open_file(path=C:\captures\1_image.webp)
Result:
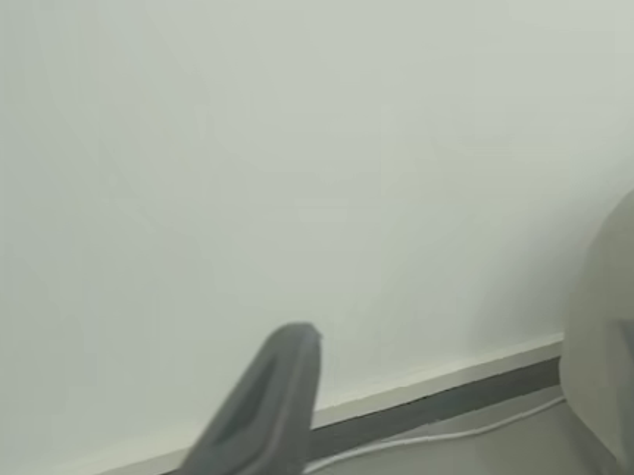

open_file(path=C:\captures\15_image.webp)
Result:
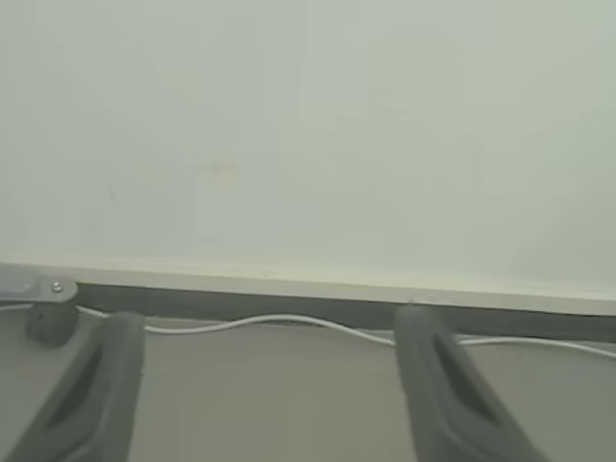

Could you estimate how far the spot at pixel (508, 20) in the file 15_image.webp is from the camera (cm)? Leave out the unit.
69.0
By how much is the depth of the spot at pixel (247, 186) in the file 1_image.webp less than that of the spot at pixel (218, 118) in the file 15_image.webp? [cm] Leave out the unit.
11.9
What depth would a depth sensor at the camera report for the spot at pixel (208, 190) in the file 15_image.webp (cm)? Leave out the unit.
79.6
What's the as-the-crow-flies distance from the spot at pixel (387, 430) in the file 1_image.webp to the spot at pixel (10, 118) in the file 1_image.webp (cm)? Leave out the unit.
48.8
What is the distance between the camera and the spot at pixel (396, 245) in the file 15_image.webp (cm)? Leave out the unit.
83.7
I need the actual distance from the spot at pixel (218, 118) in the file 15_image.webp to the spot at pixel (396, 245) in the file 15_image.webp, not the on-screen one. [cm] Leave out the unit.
26.9
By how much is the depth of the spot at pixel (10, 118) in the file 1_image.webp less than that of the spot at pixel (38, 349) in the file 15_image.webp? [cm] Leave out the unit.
26.5
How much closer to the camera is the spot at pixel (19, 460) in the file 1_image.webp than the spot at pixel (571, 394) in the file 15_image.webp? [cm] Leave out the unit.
12.4
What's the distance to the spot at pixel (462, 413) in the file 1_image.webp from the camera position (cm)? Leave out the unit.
82.8
